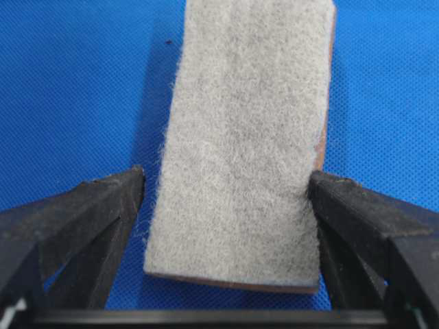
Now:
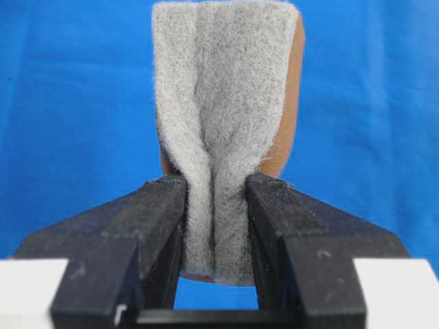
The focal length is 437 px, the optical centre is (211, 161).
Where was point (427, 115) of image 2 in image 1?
out of view
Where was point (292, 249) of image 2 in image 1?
on the gripper
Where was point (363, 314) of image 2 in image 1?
on the gripper
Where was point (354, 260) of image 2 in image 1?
moved
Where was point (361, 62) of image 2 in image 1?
out of view
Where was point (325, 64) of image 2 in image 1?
out of view
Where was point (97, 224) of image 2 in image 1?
on the gripper
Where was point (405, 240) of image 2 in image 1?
on the gripper
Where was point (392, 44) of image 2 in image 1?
out of view
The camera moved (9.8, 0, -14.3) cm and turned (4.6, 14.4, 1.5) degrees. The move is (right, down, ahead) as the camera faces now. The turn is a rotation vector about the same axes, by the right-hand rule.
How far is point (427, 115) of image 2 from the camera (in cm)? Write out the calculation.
Same point in image 1: out of view, so can't triangulate
Depth ≈ 30.2 cm
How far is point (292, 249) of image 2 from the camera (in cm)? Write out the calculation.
Same point in image 1: it moves with the camera, so can't triangulate
Depth ≈ 8.7 cm
